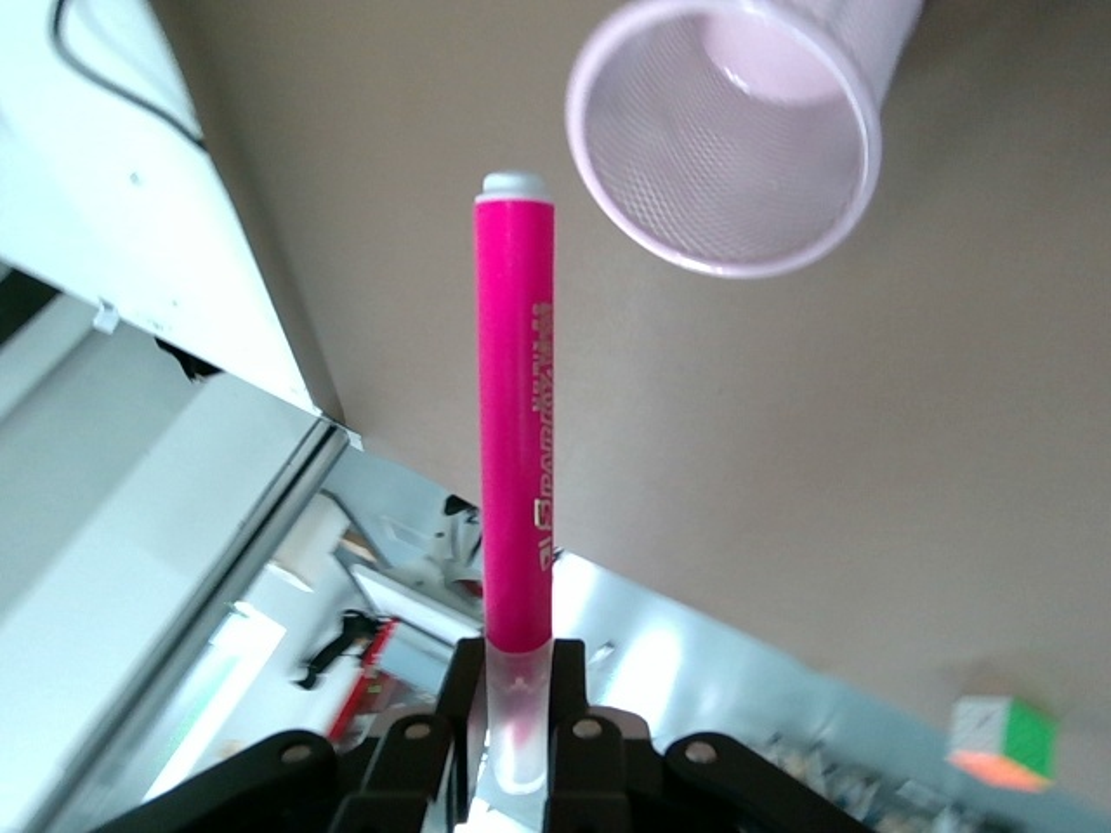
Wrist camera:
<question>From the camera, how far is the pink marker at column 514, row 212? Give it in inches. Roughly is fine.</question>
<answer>5 in</answer>
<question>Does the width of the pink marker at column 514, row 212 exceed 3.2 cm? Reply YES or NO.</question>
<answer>NO</answer>
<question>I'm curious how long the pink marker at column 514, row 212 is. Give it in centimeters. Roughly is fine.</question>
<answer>13 cm</answer>
